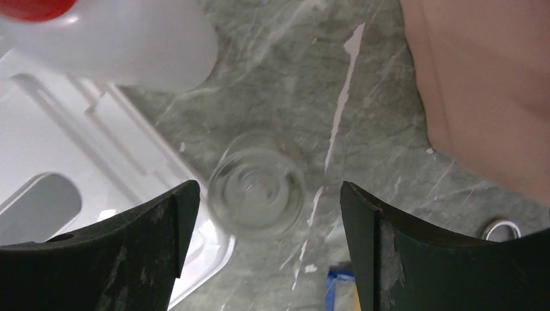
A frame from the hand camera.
lens-to-point at (41, 23) distance (cm) = 7.7
measured depth of the bottle at (130, 45) (cm) = 9.5
front-most of the point at (470, 223), the point at (359, 254) = point at (359, 254)
spatial distance the bottle at (130, 45) to the point at (470, 223) (cm) = 23.9
closer to viewer the point at (274, 228) vs the point at (446, 126) = point at (446, 126)
the point at (490, 212) ↔ the point at (374, 30) distance (cm) = 15.7
